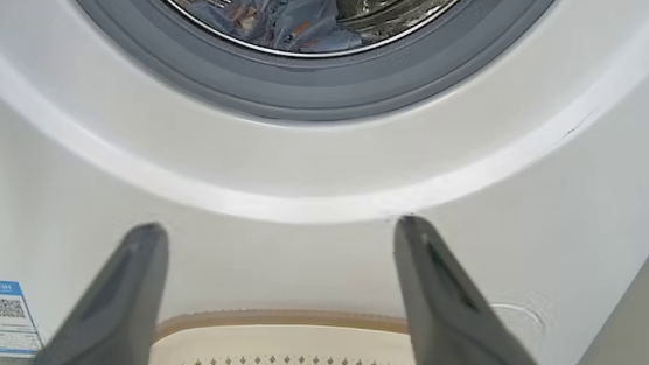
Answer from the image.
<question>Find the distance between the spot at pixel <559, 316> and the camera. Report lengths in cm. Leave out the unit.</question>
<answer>51</answer>
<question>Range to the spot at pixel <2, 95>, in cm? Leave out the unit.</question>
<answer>34</answer>
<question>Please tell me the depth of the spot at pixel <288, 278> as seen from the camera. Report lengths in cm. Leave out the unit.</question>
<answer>46</answer>
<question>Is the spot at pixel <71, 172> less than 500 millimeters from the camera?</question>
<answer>yes</answer>
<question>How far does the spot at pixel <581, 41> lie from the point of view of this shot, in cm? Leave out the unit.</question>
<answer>36</answer>
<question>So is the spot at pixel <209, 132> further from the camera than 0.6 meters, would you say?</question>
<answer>no</answer>
